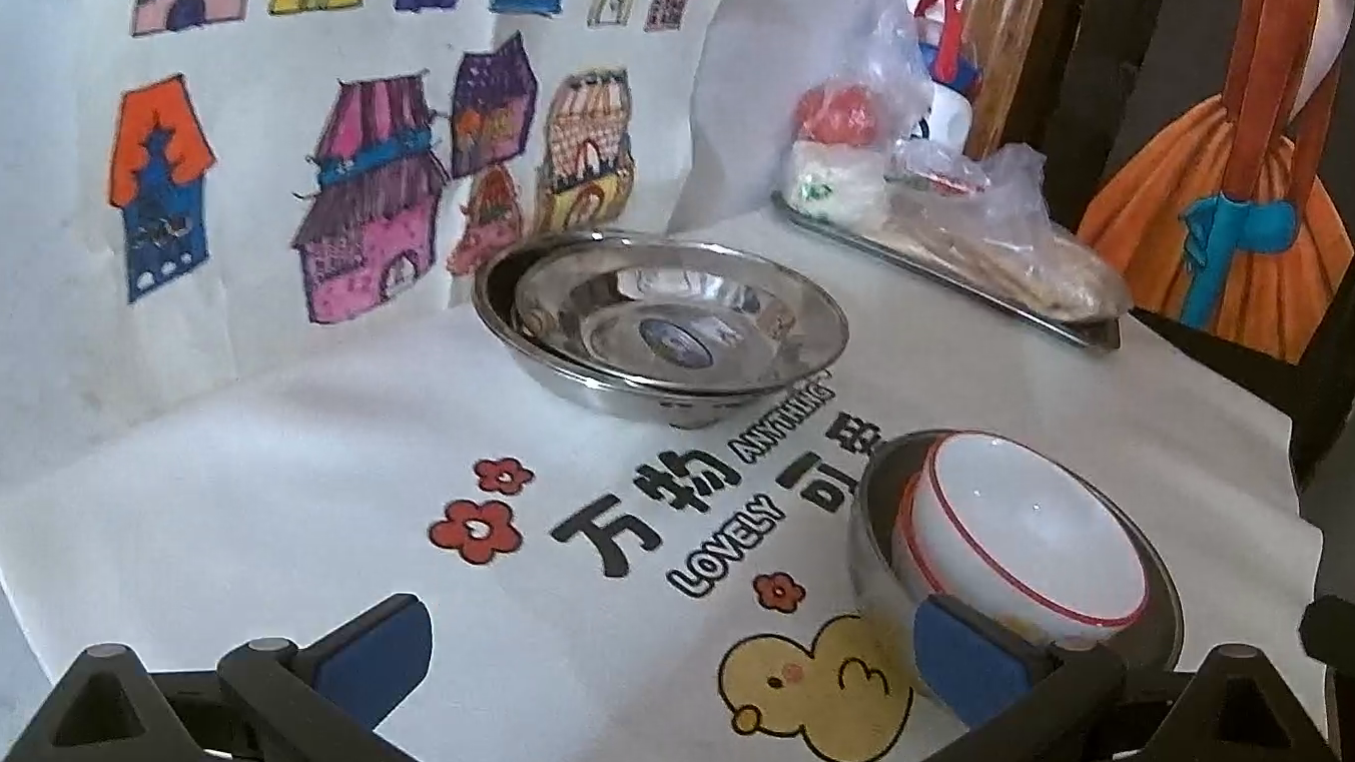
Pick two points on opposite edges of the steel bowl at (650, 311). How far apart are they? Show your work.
Actual size ~ 15.8 cm
Opposite edges: (516, 287), (846, 345)
Apparent size = sqrt((846 - 516)**2 + (345 - 287)**2) = 335 px
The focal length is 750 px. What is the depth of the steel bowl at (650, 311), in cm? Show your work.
Depth = focal length * actual size / apparent size = 750 * 15.8 / 335 = 35.4 cm
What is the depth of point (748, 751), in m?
0.201
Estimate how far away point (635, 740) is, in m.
0.198
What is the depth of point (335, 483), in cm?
25.2
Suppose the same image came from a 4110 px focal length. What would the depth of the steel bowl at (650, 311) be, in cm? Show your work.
Depth = focal length * actual size / apparent size = 4110 * 15.8 / 335 = 193.8 cm
